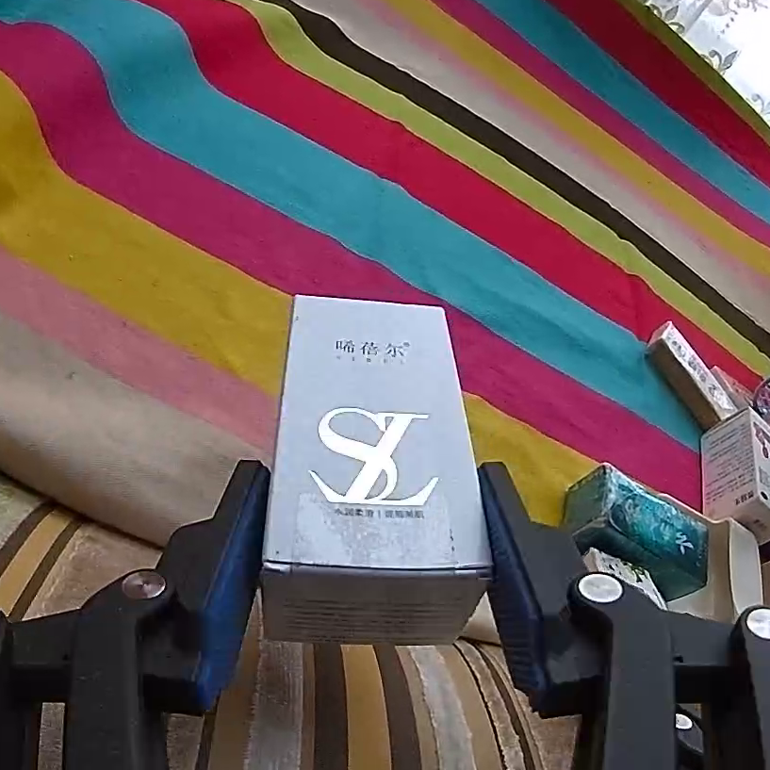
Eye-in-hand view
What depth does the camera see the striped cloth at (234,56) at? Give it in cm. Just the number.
29.7
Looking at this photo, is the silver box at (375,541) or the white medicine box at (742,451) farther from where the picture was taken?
white medicine box
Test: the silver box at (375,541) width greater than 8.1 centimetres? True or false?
False
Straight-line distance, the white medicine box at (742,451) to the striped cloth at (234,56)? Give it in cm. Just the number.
35.9
